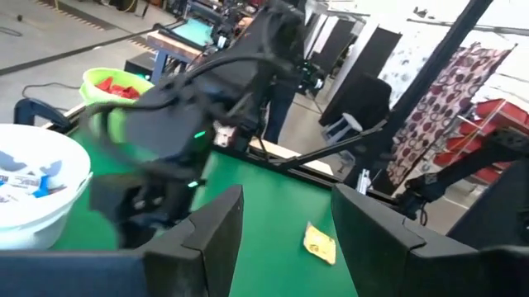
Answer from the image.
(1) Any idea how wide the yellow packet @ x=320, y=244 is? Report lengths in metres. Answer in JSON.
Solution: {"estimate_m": 0.078}
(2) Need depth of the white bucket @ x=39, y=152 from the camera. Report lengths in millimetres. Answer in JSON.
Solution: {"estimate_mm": 365}
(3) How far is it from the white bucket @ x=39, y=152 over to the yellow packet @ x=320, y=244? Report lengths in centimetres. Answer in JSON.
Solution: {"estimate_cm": 52.3}
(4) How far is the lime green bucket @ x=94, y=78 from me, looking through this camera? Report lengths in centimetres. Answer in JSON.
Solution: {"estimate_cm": 56.4}
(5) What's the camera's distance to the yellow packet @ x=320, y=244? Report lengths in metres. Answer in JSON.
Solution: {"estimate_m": 0.581}
